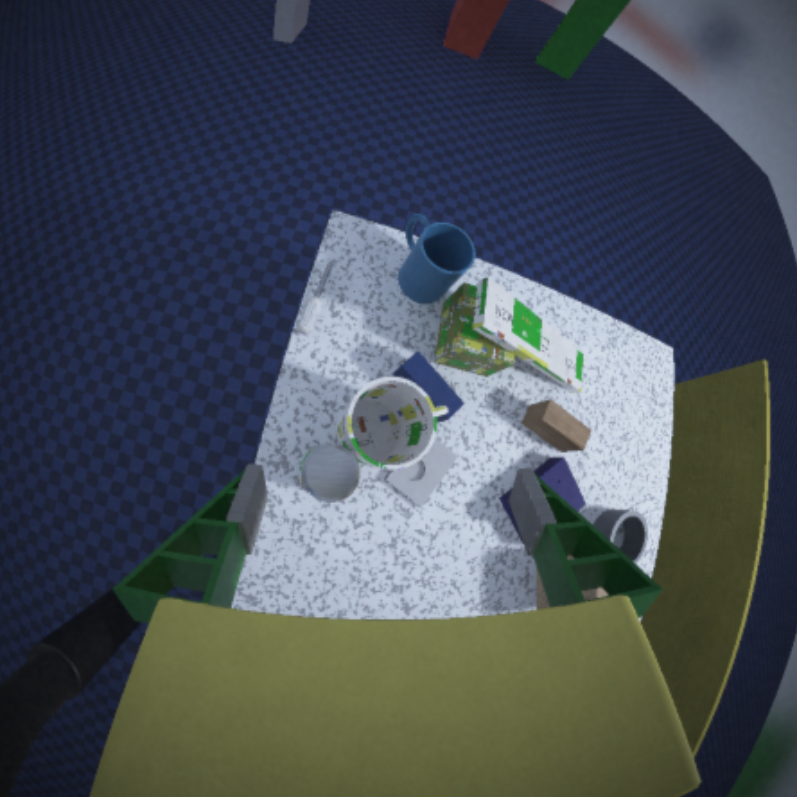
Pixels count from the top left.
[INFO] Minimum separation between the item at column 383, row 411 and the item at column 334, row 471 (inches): 0.3 inches
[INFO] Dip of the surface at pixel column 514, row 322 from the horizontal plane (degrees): 25°
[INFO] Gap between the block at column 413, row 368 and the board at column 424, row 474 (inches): 0.7 inches
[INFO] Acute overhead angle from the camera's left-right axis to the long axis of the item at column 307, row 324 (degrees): 73°
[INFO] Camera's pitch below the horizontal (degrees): 72°
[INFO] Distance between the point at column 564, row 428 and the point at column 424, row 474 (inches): 7.9 inches
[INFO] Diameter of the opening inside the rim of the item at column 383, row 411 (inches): 3.3 inches
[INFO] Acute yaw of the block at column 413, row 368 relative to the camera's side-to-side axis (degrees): 46°
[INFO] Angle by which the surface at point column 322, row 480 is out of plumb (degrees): 90°
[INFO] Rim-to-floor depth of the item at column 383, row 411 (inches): 4.3 inches
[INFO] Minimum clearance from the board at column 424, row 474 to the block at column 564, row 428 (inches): 4.4 inches
